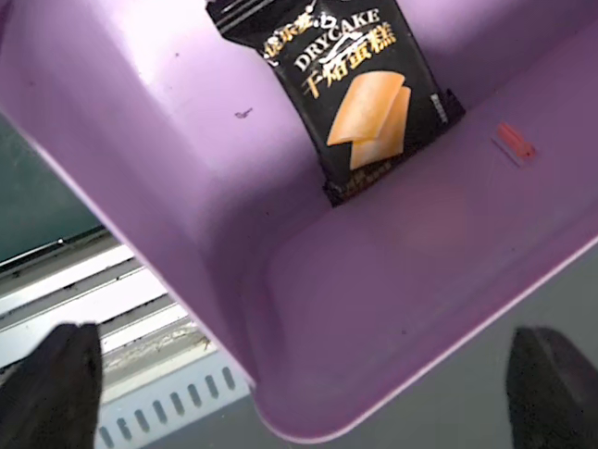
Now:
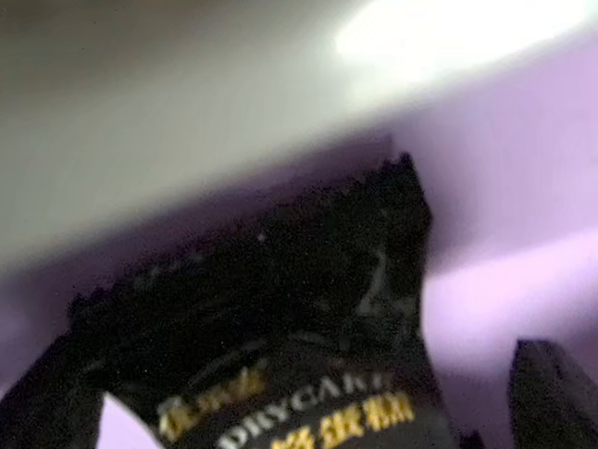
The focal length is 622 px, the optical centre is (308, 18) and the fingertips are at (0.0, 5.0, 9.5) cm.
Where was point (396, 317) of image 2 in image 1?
out of view
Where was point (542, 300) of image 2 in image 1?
[461, 4]
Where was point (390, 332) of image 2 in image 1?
out of view
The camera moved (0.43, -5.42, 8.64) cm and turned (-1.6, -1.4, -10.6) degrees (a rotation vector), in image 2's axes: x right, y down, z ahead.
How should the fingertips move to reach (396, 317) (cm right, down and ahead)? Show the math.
Match in image 1: out of view, so can't triangulate
Depth by eye ≈ 9.8 cm
Right of the camera ≈ 1.4 cm
Down from the camera ≈ 4.4 cm
From the fingertips = (right, down, depth) − fingertips = (1.4, 4.4, 9.8) − (0.0, 5.0, 9.5) = (1.4, -0.6, 0.3) cm
Between the fingers? yes
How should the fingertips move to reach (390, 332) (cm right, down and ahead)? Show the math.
Match in image 1: out of view, so can't triangulate
Depth by eye ≈ 10.0 cm
Right of the camera ≈ 1.3 cm
Down from the camera ≈ 4.7 cm
From the fingertips = (right, down, depth) − fingertips = (1.3, 4.7, 10.0) − (0.0, 5.0, 9.5) = (1.3, -0.3, 0.5) cm
Between the fingers? maybe
